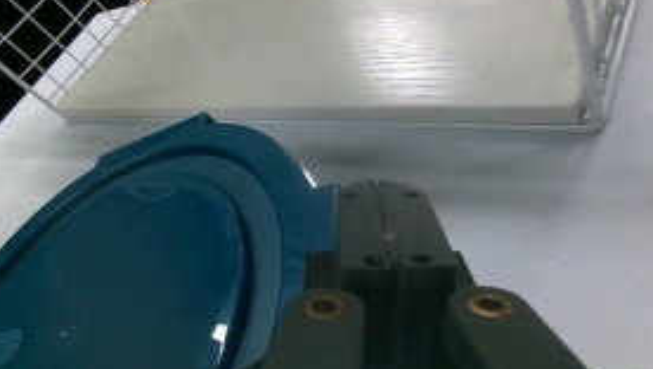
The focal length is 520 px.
Question: The point at (401, 93): less than 40 cm from camera? (Y/N)
Answer: Y

Question: between the point at (237, 280) and the point at (57, 121) which is further from camera
Answer: The point at (57, 121)

Question: How far is the point at (363, 62) from me, looking through this camera? A rough figure will do.
Answer: 24 cm

Question: Pick the farther one: the point at (3, 327) or the point at (221, 230).
Answer: The point at (3, 327)

Question: Could you estimate how far the point at (571, 190) is from the camera? A rough figure will do.
Answer: 16 cm

Question: How far apart, point to point, are the point at (571, 190) and the point at (363, 62)? A rough figure will do.
Answer: 12 cm

